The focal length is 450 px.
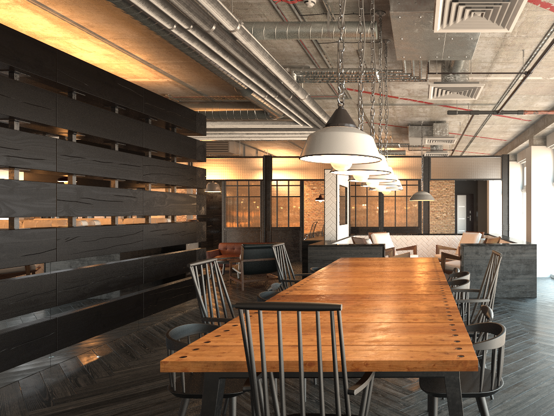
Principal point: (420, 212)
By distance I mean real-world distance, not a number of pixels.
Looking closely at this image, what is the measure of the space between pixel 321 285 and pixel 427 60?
2.62 metres

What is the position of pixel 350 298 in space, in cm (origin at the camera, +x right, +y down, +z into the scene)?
(-43, 53, 281)

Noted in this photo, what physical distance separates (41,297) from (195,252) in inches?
101

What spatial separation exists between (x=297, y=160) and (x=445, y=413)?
9203 mm

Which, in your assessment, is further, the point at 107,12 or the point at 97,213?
the point at 97,213

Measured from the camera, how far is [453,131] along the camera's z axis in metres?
9.95

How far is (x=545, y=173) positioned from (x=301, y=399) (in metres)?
8.34

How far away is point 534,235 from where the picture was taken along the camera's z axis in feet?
30.1

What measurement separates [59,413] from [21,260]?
1.33 metres

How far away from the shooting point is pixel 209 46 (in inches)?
149

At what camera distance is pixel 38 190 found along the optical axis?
370 centimetres

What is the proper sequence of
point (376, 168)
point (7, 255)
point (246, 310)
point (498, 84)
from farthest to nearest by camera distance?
point (498, 84)
point (7, 255)
point (376, 168)
point (246, 310)

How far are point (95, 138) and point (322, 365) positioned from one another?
4345 millimetres

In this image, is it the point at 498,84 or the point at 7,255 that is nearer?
the point at 7,255

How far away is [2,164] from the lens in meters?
3.37

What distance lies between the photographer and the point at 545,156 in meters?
9.16

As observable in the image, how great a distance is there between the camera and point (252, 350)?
1.51m

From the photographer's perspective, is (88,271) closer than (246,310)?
No

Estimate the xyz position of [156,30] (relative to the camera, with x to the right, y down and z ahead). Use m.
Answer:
(-2.11, -1.46, 3.61)

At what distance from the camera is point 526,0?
2955 mm

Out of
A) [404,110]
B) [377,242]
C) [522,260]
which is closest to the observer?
[522,260]

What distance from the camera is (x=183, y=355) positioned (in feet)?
5.53

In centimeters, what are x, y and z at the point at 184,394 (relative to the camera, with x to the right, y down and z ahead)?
(-111, 86, 213)
